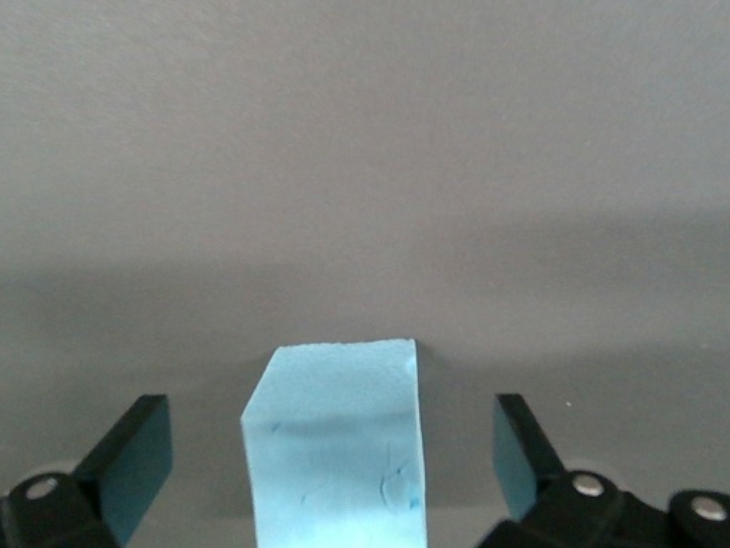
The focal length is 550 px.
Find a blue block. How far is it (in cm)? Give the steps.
Location: (340, 444)
Edge pixels: (247, 458), (422, 448)
Size in pixels = √((422 - 247)² + (458 - 448)²) = 175 px
Real size ≈ 5.5 cm
Distance = focal length · real size / size in pixels = 550 · 5.5 / 175 = 17.3 cm
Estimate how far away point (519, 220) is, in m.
0.215
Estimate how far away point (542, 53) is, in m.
0.204
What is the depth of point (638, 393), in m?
0.225
